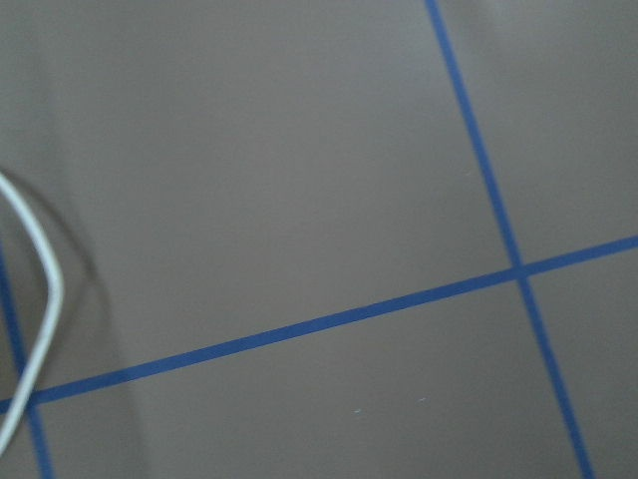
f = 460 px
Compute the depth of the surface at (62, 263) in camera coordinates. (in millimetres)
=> The depth is 358 mm.
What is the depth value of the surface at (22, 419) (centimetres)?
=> That's 34.4 cm.
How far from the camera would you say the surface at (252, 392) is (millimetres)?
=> The depth is 355 mm.
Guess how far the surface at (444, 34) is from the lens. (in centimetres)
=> 39.8 cm from the camera.
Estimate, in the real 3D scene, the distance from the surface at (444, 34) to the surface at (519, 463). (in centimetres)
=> The distance is about 35.7 cm.
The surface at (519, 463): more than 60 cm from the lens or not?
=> No
